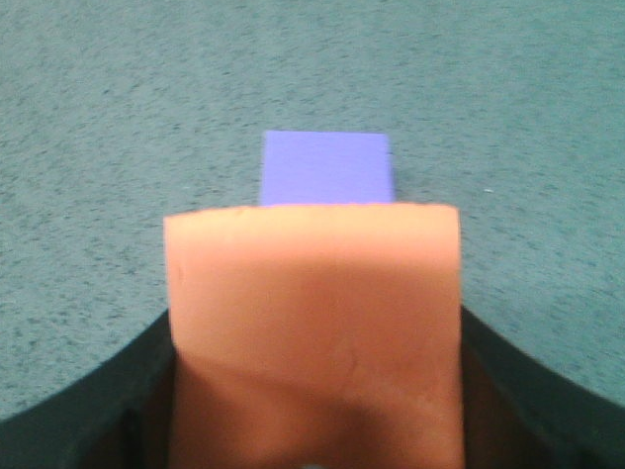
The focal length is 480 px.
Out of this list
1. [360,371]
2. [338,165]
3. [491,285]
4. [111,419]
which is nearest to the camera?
[111,419]

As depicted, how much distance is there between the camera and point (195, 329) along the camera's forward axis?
91mm

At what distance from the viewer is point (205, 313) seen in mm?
91

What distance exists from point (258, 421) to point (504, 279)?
210mm

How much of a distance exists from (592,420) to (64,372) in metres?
0.24

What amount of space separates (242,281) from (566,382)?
57mm

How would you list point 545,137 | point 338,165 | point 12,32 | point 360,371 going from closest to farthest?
1. point 360,371
2. point 338,165
3. point 545,137
4. point 12,32

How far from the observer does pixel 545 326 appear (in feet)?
0.83

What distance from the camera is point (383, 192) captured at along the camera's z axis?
0.22 metres

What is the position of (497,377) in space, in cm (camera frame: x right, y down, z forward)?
(3.0, 2.3, 8.1)

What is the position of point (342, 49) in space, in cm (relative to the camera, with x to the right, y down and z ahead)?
(2.2, -13.4, 34.8)

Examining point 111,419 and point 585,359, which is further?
point 585,359

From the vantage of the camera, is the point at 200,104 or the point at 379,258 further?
the point at 200,104

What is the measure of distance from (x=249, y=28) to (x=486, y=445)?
0.34 m

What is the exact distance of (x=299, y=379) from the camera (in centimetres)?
9.0

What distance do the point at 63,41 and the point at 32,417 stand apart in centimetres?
35.5

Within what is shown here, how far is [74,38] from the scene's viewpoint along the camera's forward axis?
0.35m

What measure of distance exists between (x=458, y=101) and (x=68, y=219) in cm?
25.6

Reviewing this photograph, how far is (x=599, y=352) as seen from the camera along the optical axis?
0.813 ft

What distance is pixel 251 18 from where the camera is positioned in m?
0.36

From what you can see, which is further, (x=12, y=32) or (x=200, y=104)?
(x=12, y=32)

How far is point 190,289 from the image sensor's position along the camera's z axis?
0.09 metres

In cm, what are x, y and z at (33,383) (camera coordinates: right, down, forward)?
(-13.5, 7.2, 24.0)
